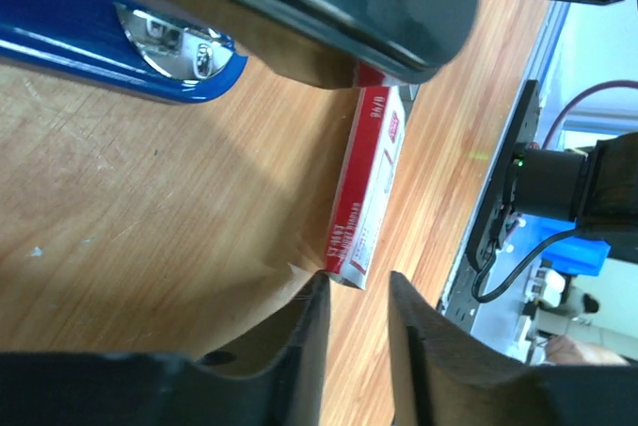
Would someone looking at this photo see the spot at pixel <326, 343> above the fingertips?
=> Nope.
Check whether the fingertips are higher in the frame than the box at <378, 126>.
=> Nope.
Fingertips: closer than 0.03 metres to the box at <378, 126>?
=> Nope.
